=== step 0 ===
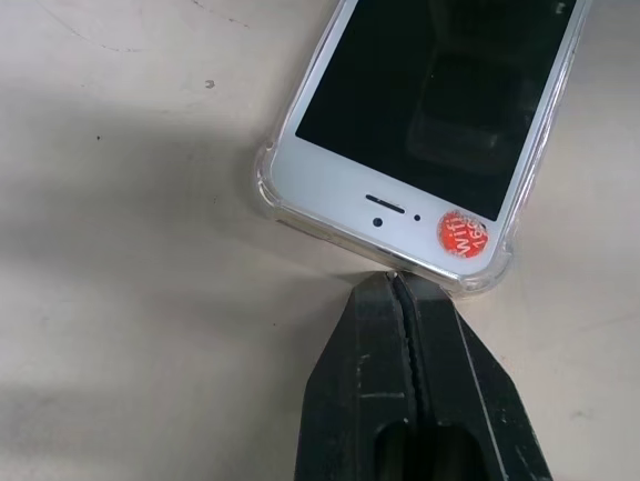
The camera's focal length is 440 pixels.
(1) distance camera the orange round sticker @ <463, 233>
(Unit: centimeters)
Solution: 10.1 centimetres.
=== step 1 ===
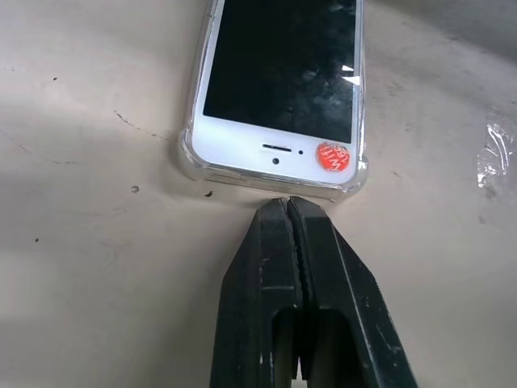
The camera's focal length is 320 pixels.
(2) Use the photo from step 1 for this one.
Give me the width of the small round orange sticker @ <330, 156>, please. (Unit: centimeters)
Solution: 1.2 centimetres.
